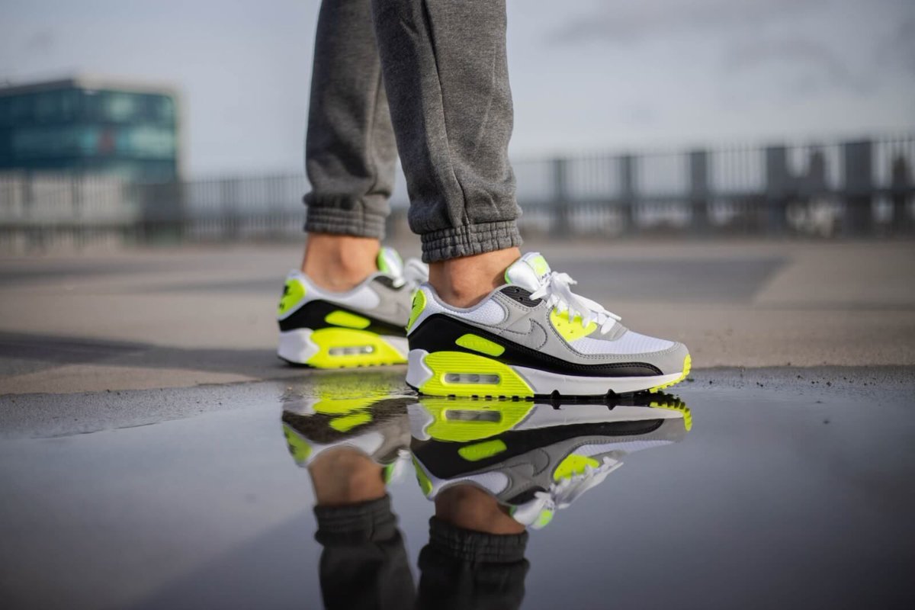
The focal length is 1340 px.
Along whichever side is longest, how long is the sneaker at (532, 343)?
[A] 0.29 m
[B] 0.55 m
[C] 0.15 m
[A] 0.29 m
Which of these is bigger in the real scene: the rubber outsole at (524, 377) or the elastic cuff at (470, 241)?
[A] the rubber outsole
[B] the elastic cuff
[A] the rubber outsole
